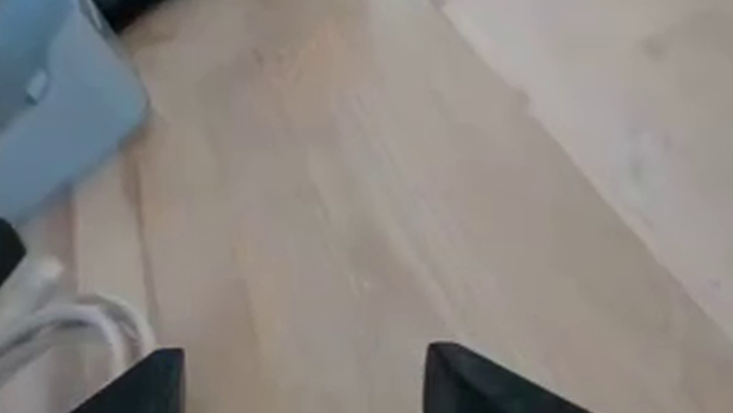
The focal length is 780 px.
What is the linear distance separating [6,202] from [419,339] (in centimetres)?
30.0

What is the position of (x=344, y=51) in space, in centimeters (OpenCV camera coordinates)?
(-1.3, -8.3, 42.7)

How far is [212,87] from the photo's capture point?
467 mm

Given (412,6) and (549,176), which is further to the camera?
(412,6)

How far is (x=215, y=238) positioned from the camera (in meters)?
0.374

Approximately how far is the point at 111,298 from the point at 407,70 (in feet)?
0.610

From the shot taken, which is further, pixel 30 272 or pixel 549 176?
pixel 30 272

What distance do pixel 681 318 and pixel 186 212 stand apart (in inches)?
9.43

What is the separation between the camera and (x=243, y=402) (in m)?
0.301

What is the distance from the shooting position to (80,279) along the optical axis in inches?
15.77

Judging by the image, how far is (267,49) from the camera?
46.6cm

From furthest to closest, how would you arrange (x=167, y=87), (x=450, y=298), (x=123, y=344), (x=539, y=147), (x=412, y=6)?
(x=167, y=87) > (x=412, y=6) > (x=123, y=344) > (x=539, y=147) > (x=450, y=298)

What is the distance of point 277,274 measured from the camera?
1.112ft

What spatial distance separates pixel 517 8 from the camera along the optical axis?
385 millimetres

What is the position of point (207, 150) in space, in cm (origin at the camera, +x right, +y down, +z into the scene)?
(-8.8, -3.1, 42.5)

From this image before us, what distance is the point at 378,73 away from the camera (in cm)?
40.1

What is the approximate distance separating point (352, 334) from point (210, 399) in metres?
0.065

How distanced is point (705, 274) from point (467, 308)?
7.4 cm

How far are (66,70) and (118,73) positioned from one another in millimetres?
40

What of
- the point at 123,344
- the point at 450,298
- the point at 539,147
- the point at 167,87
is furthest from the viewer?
the point at 167,87

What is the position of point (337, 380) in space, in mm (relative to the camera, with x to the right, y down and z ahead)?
(-11, 65, 289)

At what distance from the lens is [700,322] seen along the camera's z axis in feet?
0.819
